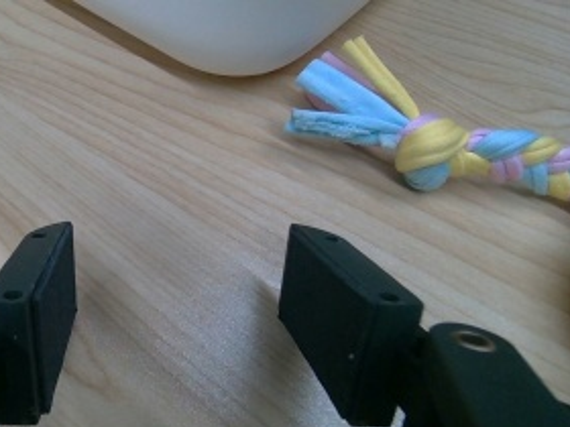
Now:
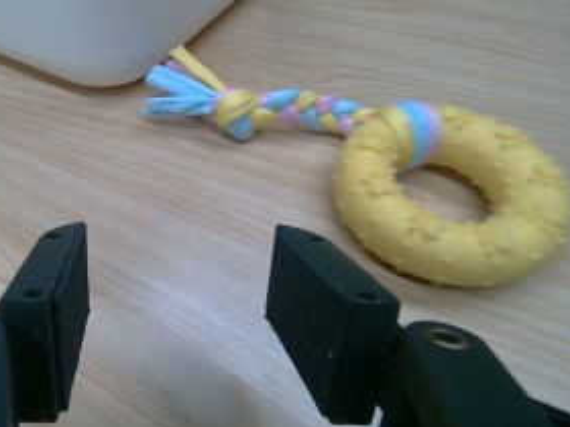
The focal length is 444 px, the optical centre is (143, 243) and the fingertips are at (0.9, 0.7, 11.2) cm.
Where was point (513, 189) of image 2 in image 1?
out of view
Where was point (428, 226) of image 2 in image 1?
out of view
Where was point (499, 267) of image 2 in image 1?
out of view
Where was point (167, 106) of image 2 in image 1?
[328, 127]
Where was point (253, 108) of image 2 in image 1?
[458, 151]
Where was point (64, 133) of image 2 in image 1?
[160, 136]
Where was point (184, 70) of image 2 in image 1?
[359, 75]
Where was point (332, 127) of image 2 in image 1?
[565, 193]
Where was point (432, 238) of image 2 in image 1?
out of view
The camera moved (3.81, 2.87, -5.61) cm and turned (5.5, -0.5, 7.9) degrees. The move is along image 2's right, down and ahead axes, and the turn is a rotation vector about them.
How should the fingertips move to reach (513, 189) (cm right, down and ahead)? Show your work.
Same point in image 1: out of view, so can't triangulate
Depth ≈ 13.9 cm
Right of the camera = (x - centre x) × depth / focal length = (513 - 143) × 13.9 / 444 = 11.6 cm
Down from the camera = (y - centre y) × depth / focal length = (189 - 243) × 13.9 / 444 = -1.7 cm
Offset = (right, down, depth) - fingertips = (11.6, -1.7, 13.9) - (0.9, 0.7, 11.2) = (10.7, -2.4, 2.7) cm
Between the fingers? no
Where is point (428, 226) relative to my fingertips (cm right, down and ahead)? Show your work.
Same point in image 1: out of view, so can't triangulate
Depth ≈ 13.0 cm
Right of the camera = (x - centre x) × depth / focal length = (428 - 143) × 13.0 / 444 = 8.3 cm
Down from the camera = (y - centre y) × depth / focal length = (226 - 243) × 13.0 / 444 = -0.5 cm
Offset = (right, down, depth) - fingertips = (8.3, -0.5, 13.0) - (0.9, 0.7, 11.2) = (7.4, -1.2, 1.8) cm
Between the fingers? no
